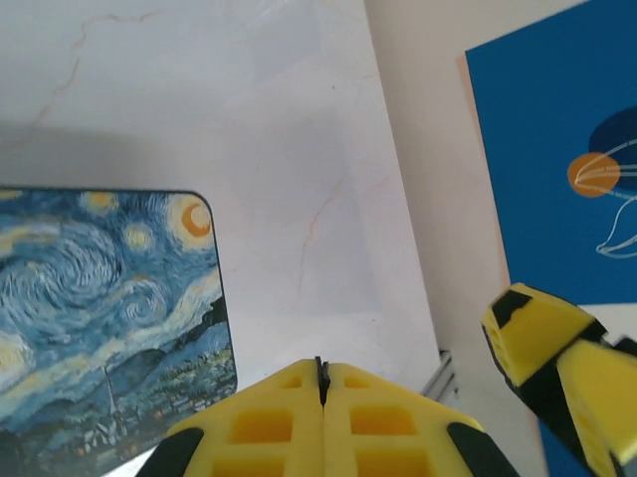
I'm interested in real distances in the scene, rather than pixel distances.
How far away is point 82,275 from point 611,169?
2.080 feet

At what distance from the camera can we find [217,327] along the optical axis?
0.23 metres

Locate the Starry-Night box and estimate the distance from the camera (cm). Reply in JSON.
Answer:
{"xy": [100, 318], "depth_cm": 17.8}

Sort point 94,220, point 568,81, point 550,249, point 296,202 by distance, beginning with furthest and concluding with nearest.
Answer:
point 550,249
point 568,81
point 296,202
point 94,220

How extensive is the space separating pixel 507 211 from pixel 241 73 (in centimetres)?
45.9

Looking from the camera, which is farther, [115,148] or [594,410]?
[115,148]

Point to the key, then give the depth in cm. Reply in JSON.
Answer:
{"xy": [320, 371], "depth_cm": 8.4}

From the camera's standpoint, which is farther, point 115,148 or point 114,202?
point 115,148

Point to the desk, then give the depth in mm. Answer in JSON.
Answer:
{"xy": [299, 149], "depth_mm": 443}

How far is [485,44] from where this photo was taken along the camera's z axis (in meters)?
0.60

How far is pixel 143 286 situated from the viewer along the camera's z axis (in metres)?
0.20

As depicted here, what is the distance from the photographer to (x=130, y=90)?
0.29 m

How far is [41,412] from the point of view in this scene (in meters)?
0.15

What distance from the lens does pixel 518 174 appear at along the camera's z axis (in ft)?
1.97

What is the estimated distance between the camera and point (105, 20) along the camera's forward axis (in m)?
0.28

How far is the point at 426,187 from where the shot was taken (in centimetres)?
68.1

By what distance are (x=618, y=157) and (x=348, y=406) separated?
0.63 metres

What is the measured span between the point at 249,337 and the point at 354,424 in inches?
11.45

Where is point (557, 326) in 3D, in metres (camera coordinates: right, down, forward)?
(0.131, 0.049, 0.212)

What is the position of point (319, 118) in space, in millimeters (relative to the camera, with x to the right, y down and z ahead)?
(0, -146, 486)
